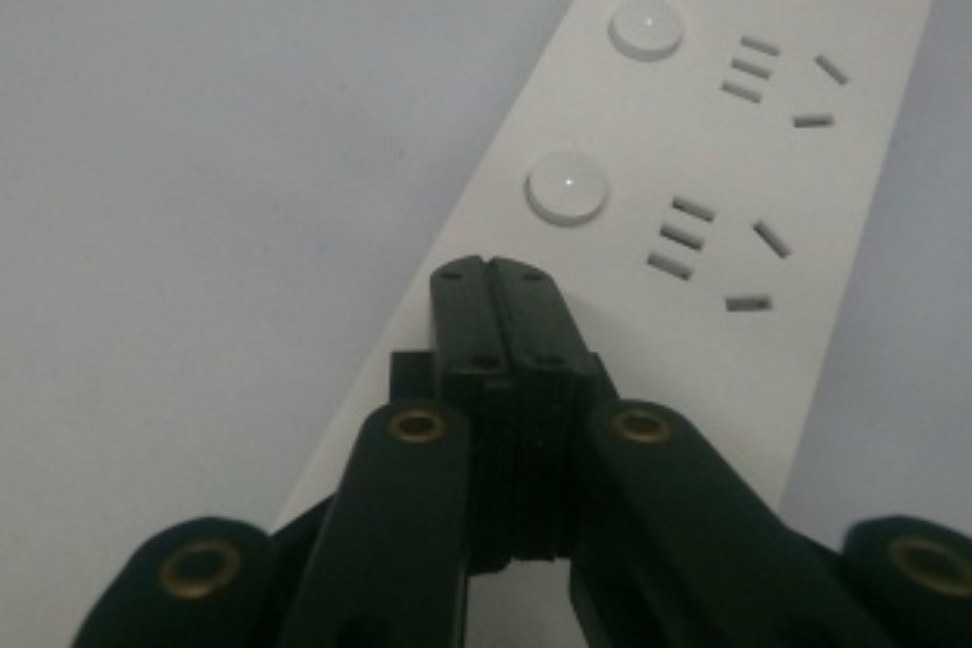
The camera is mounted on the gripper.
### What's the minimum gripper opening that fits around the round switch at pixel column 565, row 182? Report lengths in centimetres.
Close to 1.5 centimetres.

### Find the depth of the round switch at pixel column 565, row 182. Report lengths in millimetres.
131 millimetres from the camera.

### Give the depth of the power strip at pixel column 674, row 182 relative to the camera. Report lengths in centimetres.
That's 13.2 centimetres.

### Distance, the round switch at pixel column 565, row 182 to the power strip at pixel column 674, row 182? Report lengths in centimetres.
I'd say 2.2 centimetres.

